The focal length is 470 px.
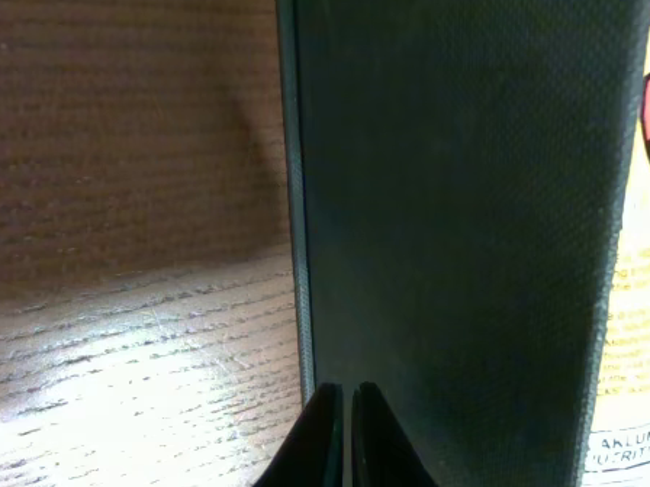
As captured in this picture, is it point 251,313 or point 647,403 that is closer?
point 647,403

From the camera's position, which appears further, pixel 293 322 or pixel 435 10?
pixel 293 322

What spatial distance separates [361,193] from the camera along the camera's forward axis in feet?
0.290

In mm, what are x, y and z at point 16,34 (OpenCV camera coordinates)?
(-55, -38, 86)

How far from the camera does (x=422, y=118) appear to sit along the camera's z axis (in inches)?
2.76

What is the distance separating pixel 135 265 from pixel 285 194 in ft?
0.126

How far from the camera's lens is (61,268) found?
9.9 cm

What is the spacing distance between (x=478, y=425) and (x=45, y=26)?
10.3cm

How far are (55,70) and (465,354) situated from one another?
3.54 inches

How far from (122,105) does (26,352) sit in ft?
0.182

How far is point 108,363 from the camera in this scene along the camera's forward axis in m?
0.109

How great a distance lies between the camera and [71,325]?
0.338ft

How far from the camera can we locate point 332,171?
96 mm

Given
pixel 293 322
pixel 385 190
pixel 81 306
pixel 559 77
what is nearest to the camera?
pixel 559 77

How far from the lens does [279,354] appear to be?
0.428ft

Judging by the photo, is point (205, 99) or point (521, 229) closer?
point (521, 229)

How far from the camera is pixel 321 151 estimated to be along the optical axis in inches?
3.88

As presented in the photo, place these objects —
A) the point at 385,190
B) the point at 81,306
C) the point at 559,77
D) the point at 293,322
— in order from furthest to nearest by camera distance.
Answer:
1. the point at 293,322
2. the point at 81,306
3. the point at 385,190
4. the point at 559,77

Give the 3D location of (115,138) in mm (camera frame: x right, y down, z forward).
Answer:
(-43, -22, 98)

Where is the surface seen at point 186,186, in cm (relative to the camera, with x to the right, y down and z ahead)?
(-3.1, -1.3, 10.7)

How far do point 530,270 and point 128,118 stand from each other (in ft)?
0.270

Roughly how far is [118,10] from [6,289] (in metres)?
0.059

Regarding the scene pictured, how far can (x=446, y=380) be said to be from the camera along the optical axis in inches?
3.08
